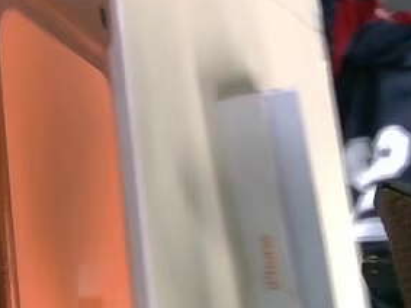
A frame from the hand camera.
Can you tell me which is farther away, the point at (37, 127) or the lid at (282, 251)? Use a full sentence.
Of the point at (37, 127) and the lid at (282, 251), the camera is farther from the lid at (282, 251).

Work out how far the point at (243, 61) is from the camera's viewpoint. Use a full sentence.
The point at (243, 61) appears at a camera distance of 39 centimetres.

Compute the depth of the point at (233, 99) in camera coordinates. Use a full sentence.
From the lens, the point at (233, 99) is about 34 centimetres away.

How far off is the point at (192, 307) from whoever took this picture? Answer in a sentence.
The distance from the camera to the point at (192, 307) comes out to 26 centimetres.

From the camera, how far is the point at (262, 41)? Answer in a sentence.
The distance from the camera to the point at (262, 41) comes out to 45 centimetres.

